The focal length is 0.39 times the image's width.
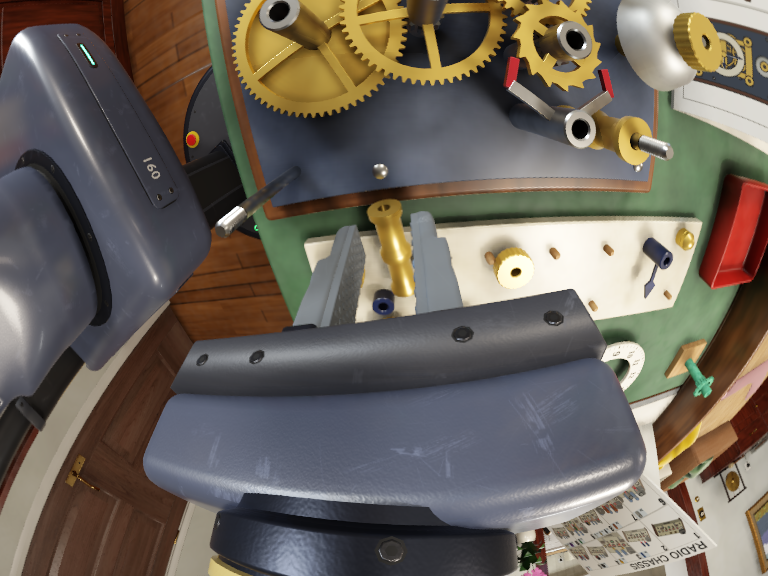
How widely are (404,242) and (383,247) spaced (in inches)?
0.47

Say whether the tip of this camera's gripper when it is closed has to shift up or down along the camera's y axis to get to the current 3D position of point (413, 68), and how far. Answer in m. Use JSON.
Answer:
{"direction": "up", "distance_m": 0.057}

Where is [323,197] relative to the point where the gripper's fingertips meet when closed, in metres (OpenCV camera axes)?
(-0.034, -0.022, 0.001)

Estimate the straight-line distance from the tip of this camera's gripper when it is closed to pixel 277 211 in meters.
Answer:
0.067

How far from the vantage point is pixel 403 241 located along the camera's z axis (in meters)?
0.162

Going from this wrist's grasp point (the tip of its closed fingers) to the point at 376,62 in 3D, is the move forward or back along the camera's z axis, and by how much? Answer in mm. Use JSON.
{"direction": "back", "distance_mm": 60}

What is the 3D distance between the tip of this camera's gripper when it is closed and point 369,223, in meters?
0.038

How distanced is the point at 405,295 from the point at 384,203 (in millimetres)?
59

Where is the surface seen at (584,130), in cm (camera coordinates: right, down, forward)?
(6.8, -5.4, 7.6)

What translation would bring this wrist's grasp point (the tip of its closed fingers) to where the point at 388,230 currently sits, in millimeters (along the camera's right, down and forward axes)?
(1, -3, -1)

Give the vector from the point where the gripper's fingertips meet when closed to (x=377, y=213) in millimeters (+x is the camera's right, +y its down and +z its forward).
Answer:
(-5, -11, -5)

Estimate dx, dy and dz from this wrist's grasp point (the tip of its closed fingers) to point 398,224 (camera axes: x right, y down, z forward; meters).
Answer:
(0.006, -0.006, 0.000)

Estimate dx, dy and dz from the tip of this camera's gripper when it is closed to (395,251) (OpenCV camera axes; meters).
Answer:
(0.005, 0.007, 0.009)

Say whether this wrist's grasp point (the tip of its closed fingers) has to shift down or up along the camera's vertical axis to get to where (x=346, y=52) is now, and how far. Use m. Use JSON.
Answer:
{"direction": "up", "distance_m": 0.072}

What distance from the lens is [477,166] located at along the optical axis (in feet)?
0.457

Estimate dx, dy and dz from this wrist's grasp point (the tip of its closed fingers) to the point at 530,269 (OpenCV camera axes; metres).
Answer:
(0.089, 0.016, 0.018)

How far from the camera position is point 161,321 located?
4.154ft

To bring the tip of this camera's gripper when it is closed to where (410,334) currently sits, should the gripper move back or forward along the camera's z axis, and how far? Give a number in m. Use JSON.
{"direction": "back", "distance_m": 0.089}

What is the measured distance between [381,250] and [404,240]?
0.015m

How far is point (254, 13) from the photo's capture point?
0.274 ft
